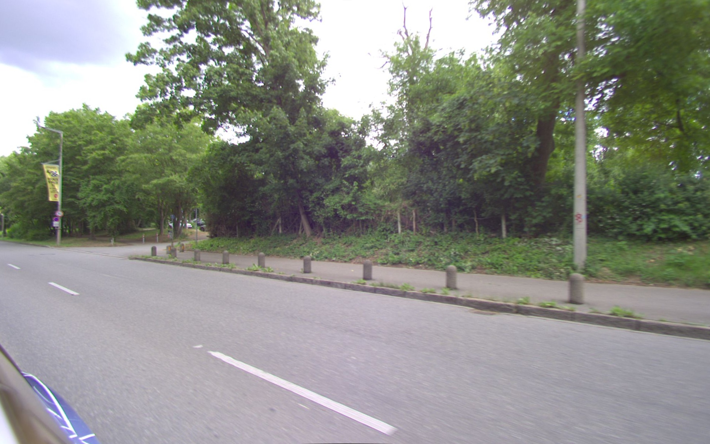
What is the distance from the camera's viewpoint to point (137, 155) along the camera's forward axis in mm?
39331

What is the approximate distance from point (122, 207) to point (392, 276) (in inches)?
1367

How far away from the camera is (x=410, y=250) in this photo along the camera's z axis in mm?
13997

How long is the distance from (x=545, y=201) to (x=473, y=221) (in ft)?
11.1

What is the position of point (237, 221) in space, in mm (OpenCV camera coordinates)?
(-7252, 68, 23966)

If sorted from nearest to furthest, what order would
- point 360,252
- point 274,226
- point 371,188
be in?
point 360,252, point 371,188, point 274,226

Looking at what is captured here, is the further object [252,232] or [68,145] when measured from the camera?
[68,145]

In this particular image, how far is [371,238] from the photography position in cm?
1629

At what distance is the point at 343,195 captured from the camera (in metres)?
17.9

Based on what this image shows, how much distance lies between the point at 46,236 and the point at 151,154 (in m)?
25.7

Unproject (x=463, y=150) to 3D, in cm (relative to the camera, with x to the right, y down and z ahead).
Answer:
(425, -253, 1369)

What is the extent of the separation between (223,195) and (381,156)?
9798mm

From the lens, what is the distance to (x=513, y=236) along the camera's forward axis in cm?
1230

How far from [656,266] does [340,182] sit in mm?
12453

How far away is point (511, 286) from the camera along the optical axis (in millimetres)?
8768

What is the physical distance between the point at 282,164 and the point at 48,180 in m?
32.7

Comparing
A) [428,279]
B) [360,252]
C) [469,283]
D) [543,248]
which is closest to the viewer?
[469,283]

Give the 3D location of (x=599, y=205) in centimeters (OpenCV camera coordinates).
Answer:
(732, -43, 1081)

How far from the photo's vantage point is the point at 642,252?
31.9 feet

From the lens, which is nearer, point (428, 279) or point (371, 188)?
point (428, 279)

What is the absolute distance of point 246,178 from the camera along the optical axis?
2368cm

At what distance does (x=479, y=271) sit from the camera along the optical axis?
11320 millimetres
